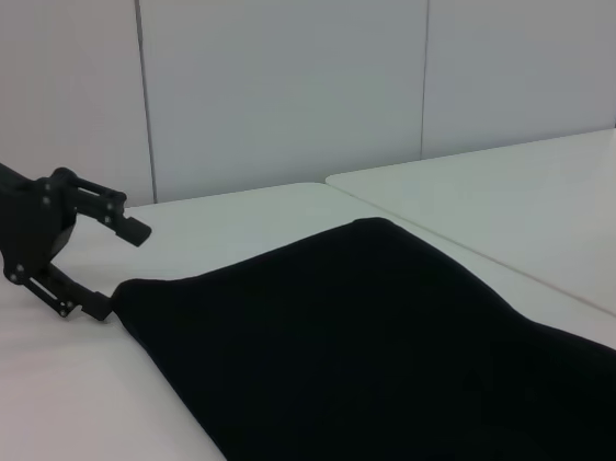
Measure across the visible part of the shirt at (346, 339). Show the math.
Actual size ~ 30.4 cm
Opposite edges: (135, 339), (584, 339)
Size in the image = 584 - 135 = 449 px
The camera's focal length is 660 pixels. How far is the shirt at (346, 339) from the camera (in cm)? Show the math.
Depth = focal length * actual size / size in the image = 660 * 30.4 / 449 = 44.7 cm
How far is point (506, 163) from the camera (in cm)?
94.2
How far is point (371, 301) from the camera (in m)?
0.51
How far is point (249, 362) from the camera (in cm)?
41.8
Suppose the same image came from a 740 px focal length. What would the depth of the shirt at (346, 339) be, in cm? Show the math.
Depth = focal length * actual size / size in the image = 740 * 30.4 / 449 = 50.1 cm
